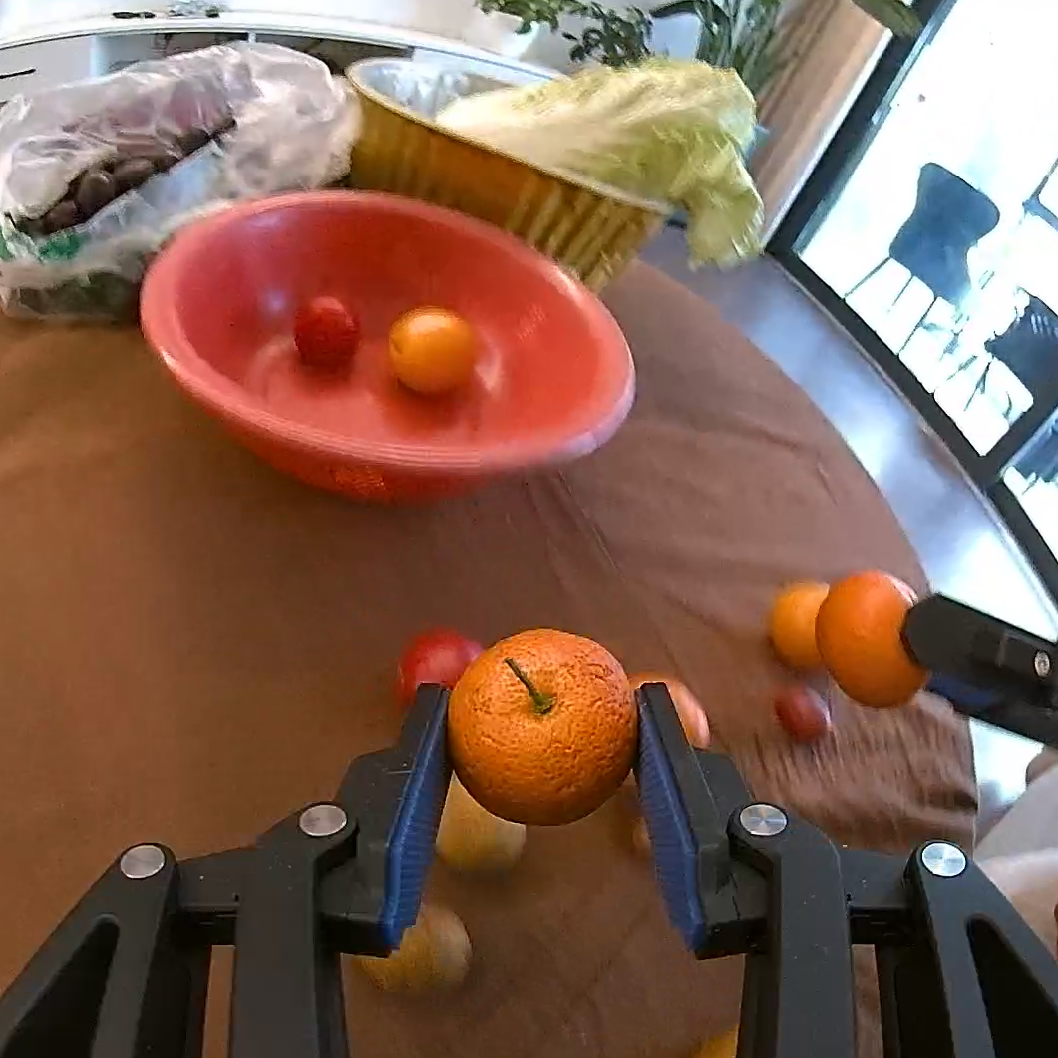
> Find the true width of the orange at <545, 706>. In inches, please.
1.4 inches
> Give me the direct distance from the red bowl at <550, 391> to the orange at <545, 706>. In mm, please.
182 millimetres
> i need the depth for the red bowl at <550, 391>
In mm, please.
260 millimetres
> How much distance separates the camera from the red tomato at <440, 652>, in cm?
17.0 centimetres
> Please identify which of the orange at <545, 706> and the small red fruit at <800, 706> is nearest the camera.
the orange
